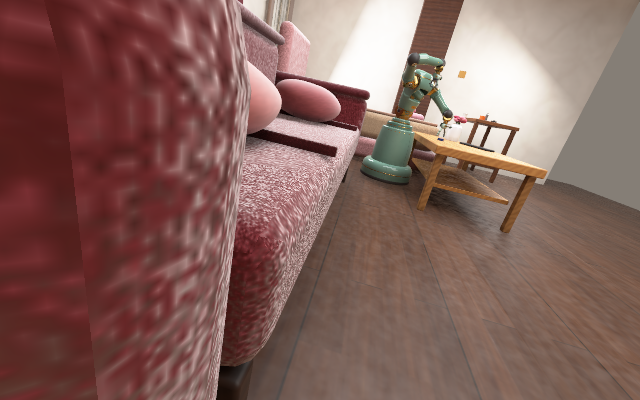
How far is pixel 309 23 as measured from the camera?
4.782 metres

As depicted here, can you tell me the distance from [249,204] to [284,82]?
1249 mm

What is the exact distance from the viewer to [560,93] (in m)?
4.424

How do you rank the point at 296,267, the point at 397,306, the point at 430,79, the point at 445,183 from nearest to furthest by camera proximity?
the point at 296,267 < the point at 397,306 < the point at 445,183 < the point at 430,79

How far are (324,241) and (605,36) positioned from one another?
5782 mm

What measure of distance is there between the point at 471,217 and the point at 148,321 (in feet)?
7.690

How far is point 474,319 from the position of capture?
3.157 ft

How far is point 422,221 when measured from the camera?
5.852ft

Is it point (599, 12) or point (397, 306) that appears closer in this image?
point (397, 306)

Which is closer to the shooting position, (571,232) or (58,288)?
(58,288)

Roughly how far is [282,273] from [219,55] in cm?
29.2

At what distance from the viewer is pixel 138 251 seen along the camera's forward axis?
0.305 feet

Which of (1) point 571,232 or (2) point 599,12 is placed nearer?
(1) point 571,232

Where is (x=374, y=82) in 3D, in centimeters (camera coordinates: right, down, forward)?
(97.6, -210.5, 488.1)

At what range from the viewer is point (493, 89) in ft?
15.019

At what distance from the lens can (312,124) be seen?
4.887 feet

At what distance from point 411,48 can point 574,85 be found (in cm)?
267.6

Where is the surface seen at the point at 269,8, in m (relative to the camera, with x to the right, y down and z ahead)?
(-0.720, -2.731, 3.885)

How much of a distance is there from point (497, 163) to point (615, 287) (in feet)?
2.900

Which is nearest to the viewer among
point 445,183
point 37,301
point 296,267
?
point 37,301

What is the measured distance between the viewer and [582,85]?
14.232ft

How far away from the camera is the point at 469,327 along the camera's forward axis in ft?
3.010

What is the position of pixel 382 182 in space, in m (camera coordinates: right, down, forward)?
(0.581, -0.163, 2.535)
